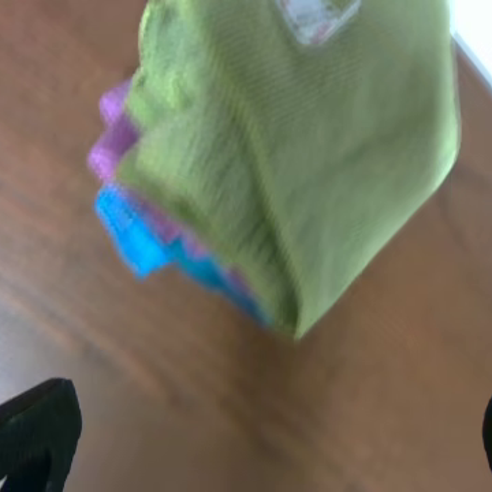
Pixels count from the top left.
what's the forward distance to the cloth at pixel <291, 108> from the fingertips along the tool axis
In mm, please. 97
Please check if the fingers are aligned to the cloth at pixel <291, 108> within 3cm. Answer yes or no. No
